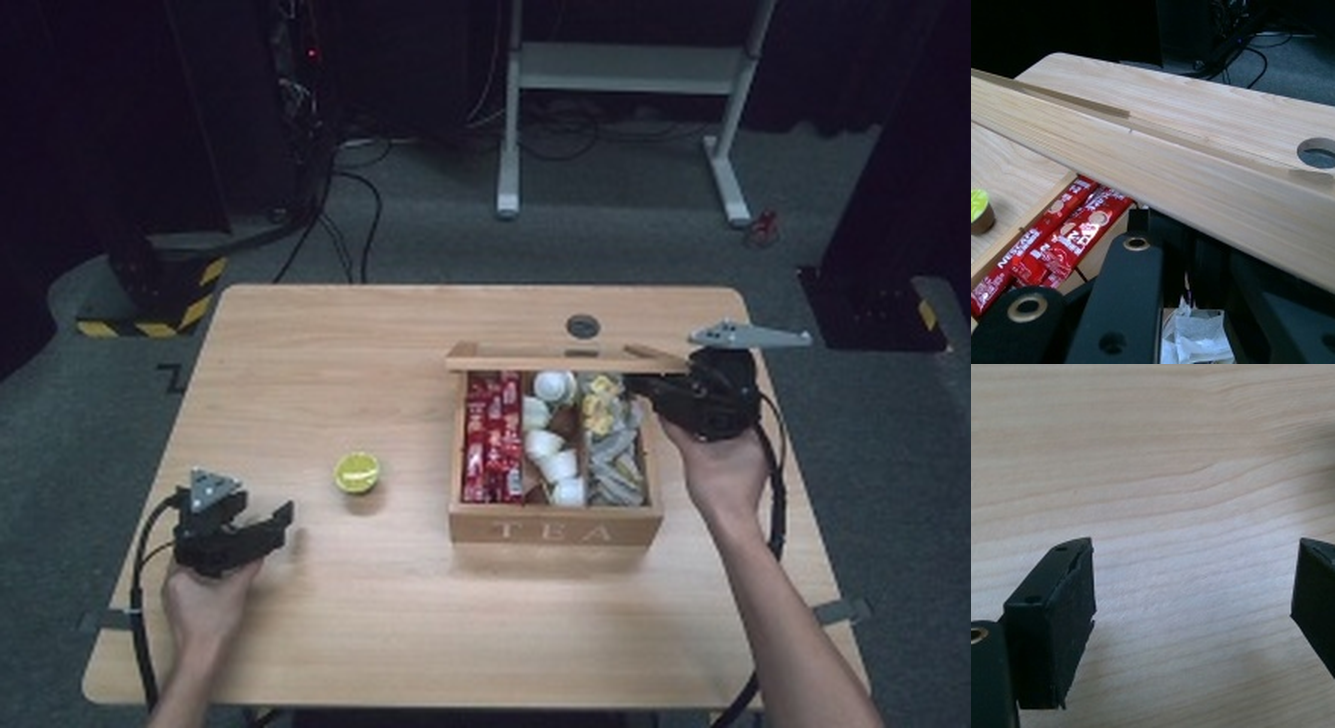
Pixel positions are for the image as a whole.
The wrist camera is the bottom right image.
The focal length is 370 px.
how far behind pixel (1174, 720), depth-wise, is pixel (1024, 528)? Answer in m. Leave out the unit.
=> 0.030
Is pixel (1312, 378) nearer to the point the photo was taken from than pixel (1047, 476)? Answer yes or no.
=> No
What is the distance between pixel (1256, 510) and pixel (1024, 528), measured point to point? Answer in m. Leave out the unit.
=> 0.091
